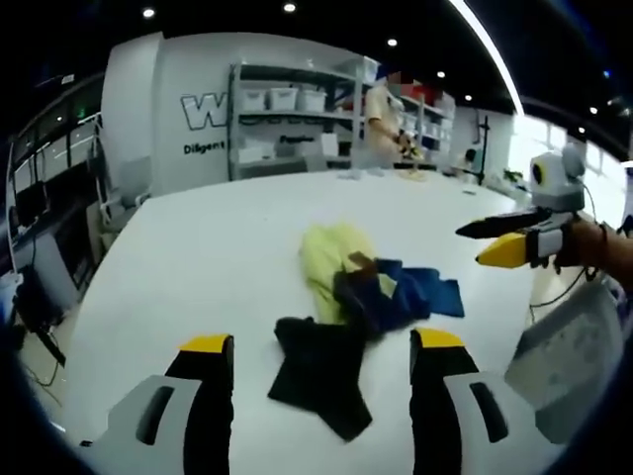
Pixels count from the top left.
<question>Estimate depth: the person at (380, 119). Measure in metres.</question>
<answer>Roughly 1.38 meters.</answer>
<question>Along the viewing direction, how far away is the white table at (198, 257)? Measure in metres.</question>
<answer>Roughly 0.37 meters from the viewpoint.</answer>
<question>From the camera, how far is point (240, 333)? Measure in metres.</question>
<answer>It's about 0.23 meters away.</answer>
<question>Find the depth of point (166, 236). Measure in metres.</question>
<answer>It's 0.45 meters away.</answer>
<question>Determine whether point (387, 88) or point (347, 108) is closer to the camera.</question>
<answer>The closer one is point (387, 88).</answer>
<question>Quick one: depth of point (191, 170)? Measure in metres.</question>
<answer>2.12 meters from the camera.</answer>
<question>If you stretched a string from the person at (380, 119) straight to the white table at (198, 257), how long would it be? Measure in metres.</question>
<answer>approx 1.55 meters</answer>
